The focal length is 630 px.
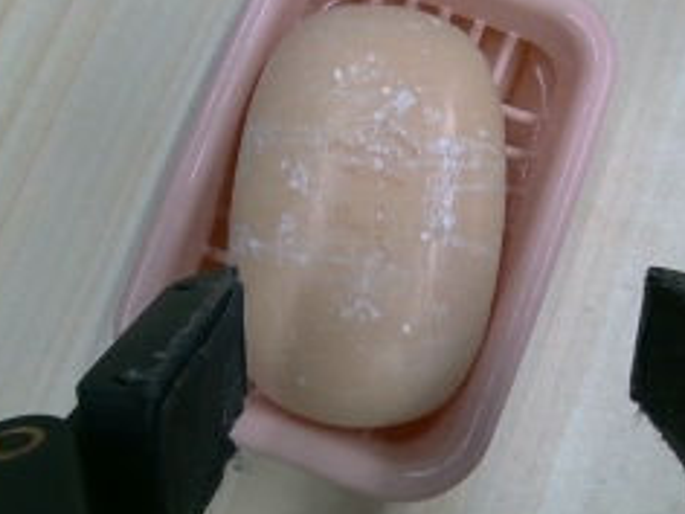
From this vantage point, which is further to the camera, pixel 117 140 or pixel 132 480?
pixel 117 140

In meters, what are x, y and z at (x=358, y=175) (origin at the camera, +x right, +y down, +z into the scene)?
(0.003, -0.016, 0.127)

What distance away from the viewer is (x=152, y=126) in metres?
0.177

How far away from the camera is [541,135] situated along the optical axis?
0.150 metres

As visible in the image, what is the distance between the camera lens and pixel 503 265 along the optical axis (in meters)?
0.141

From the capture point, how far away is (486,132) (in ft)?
0.430

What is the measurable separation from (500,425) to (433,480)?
39mm

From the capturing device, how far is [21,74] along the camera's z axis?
0.592 feet

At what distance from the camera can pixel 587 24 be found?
0.143 m

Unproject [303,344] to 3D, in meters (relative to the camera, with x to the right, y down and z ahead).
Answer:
(-0.008, 0.017, 0.126)

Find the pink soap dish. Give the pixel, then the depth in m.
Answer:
(561, 111), 0.146 m

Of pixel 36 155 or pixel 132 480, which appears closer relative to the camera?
pixel 132 480

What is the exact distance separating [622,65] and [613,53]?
0.033m

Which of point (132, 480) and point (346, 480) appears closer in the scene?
point (132, 480)

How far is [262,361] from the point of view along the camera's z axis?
0.426 feet

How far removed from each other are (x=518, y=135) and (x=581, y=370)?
0.064 meters

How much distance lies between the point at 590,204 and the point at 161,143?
0.388 ft

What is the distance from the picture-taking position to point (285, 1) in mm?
151
